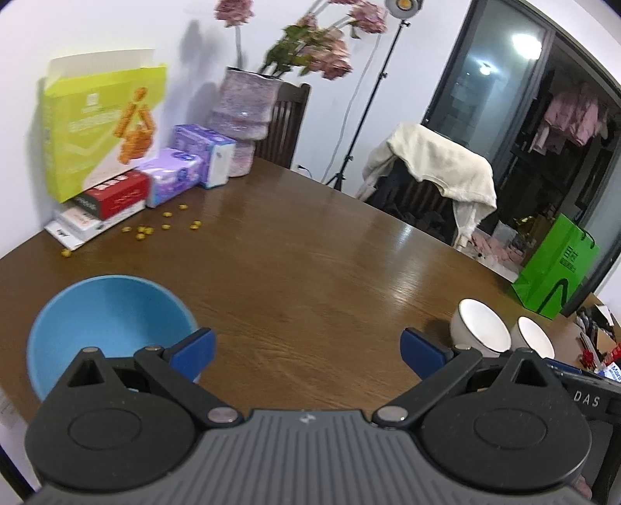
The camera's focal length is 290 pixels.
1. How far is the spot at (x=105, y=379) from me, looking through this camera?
The spot at (x=105, y=379) sits about 0.064 metres away.
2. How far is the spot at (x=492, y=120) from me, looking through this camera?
The spot at (x=492, y=120) sits about 1.649 metres away.
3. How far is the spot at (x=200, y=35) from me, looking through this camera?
The spot at (x=200, y=35) sits about 0.435 metres away.
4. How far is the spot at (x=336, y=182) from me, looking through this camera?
The spot at (x=336, y=182) sits about 1.859 metres away.
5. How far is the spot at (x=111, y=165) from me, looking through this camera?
The spot at (x=111, y=165) sits about 0.358 metres away.
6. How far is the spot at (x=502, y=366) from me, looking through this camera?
The spot at (x=502, y=366) sits about 0.081 metres away.
